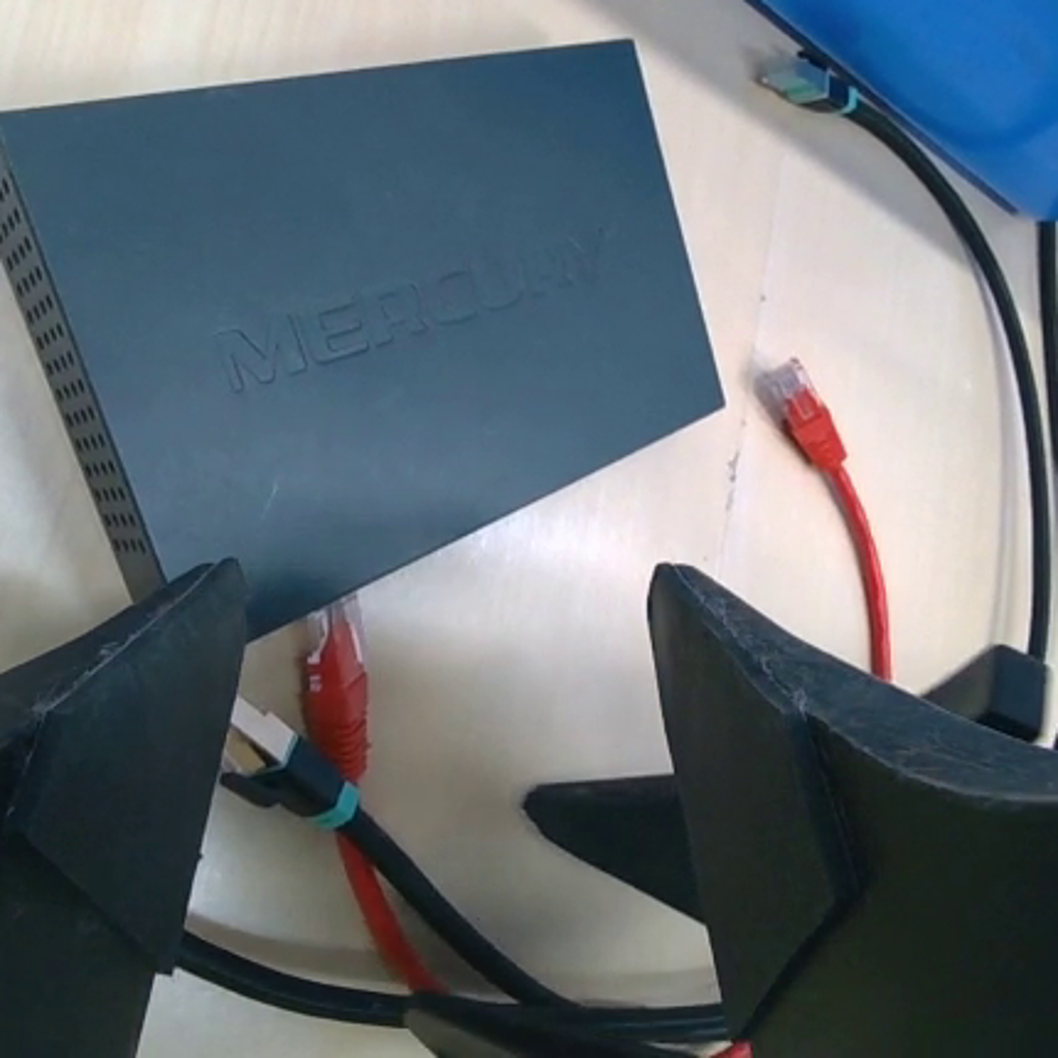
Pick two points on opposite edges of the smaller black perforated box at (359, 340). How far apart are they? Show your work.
True size ≈ 9.6 cm
Edges: (293, 79), (414, 556)
Apparent size = √((414 − 293)² + (556 − 79)²) = 492 px
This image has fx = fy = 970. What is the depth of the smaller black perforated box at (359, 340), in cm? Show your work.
Distance from the camera = focal length × true size / apparent size = 970 × 9.6 / 492 = 18.9 cm
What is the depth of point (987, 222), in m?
0.408
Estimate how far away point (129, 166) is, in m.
0.164
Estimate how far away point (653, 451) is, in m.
0.276
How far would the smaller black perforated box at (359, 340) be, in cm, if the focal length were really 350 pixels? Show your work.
Distance from the camera = focal length × true size / apparent size = 350 × 9.6 / 492 = 6.8 cm
